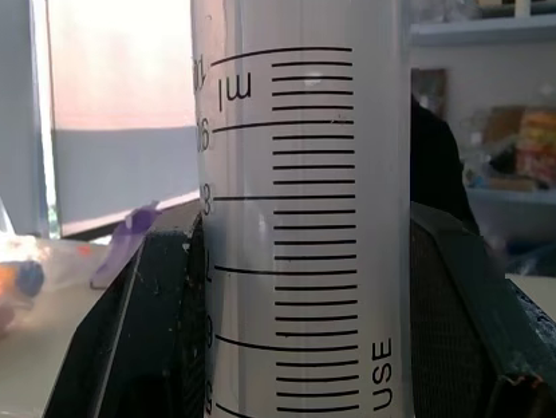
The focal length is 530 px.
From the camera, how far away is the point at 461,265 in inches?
3.05

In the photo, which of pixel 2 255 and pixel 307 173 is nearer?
pixel 307 173

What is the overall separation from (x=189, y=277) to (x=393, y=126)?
39 millimetres

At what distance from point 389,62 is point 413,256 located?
32 mm

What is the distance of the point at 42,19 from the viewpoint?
100.1cm

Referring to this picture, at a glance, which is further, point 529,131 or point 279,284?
point 529,131

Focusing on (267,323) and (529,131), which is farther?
(529,131)

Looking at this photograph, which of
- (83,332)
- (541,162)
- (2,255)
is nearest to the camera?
(83,332)

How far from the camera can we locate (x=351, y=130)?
78 millimetres

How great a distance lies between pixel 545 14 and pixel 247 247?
126.5 cm

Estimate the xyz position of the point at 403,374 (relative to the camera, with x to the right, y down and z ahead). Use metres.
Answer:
(0.020, 0.026, 0.087)

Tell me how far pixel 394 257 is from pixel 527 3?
1.234 meters

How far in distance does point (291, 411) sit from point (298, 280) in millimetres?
20

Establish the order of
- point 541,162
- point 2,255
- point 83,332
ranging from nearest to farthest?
point 83,332 → point 2,255 → point 541,162

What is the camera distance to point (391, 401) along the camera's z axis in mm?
86

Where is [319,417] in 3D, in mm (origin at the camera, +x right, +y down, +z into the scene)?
(6, 31, 82)

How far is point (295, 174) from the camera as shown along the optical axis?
0.078 m

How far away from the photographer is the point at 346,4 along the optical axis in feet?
0.252

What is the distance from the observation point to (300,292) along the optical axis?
79 millimetres

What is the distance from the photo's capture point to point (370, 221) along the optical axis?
0.081 m

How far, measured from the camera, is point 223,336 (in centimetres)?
8.6

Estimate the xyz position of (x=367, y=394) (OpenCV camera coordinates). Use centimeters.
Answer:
(1.3, 2.8, 8.3)
